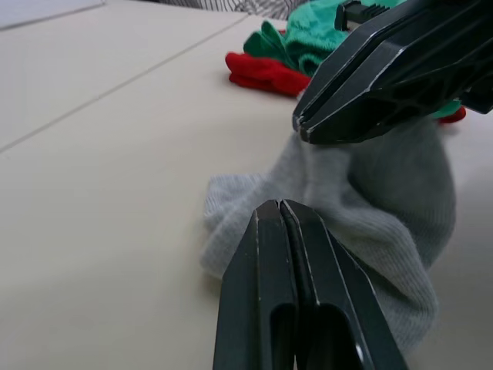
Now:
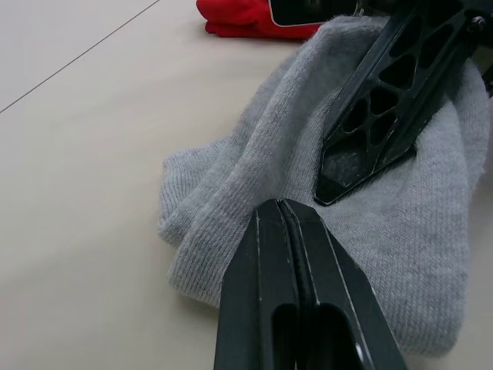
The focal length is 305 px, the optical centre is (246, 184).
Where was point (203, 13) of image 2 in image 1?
[229, 66]
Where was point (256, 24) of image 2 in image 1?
[272, 81]
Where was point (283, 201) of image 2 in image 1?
on the gripper
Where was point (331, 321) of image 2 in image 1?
on the gripper
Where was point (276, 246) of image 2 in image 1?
on the gripper
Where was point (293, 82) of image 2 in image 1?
moved
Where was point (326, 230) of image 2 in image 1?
on the gripper
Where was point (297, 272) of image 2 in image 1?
on the gripper
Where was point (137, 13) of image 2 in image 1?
[170, 56]
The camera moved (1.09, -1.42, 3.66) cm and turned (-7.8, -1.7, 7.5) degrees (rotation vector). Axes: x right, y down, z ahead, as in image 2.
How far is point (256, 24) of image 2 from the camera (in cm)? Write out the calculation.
Same point in image 1: (272, 81)
Lens distortion: small
Corrected for the turn = (272, 81) rotated by (7.8, 1.7, -7.5) degrees = (266, 29)
Parallax in x = 266 - 256 = 10 px
Pixels from centre = 266 - 246 = 20 px
Depth = (focal length · move right - pixels from centre · move ahead) / parallax = (305 · 1.09 - 20 · 3.66) / 10 = (332.45 - 73.2) / 10 = 259.25 / 10 = 25.9 cm
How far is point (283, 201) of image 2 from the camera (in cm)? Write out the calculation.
Same point in image 1: it moves with the camera, so can't triangulate
Depth by eye ≈ 8.5 cm
